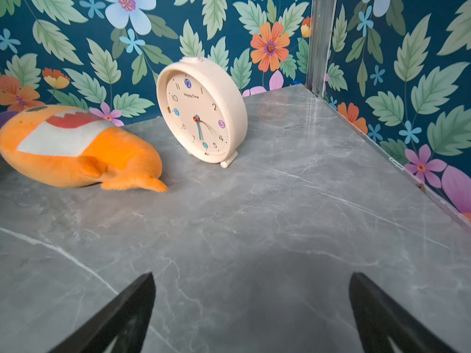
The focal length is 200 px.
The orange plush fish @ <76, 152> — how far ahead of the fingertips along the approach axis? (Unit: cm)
16.1 centimetres
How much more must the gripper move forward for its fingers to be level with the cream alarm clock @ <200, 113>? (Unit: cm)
19.3 centimetres
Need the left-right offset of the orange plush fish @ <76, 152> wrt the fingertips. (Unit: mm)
207 millimetres left
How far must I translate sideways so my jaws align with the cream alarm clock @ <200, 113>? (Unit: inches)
2.4 inches left
